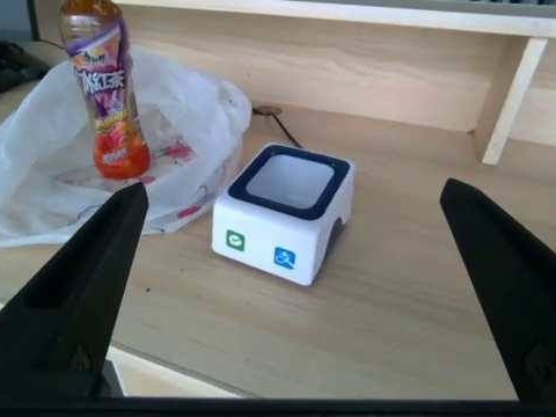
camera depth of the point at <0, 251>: 14.0 in
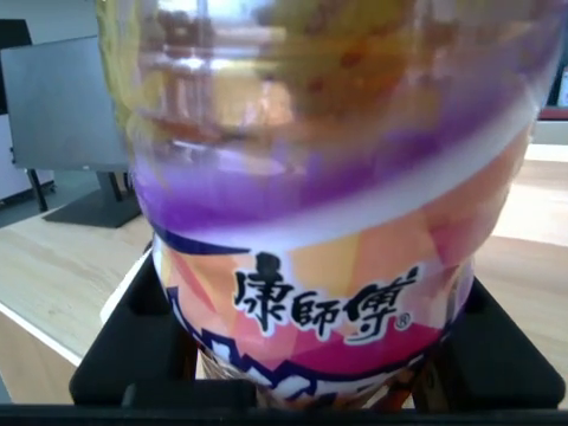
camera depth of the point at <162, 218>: 2.6 in
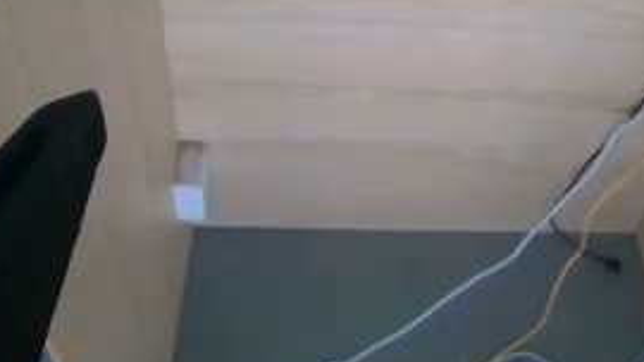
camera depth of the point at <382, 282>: 48.7 in
